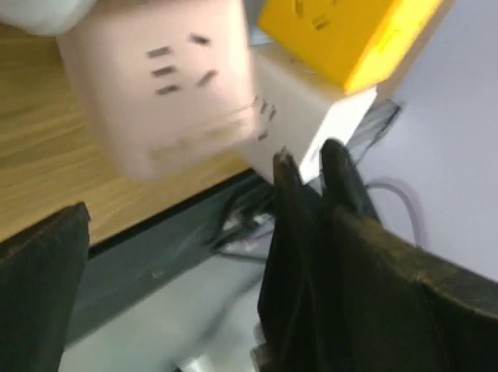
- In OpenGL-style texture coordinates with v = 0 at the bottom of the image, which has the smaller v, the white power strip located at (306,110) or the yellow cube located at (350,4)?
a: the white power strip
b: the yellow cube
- a
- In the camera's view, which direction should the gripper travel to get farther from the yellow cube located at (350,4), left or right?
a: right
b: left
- b
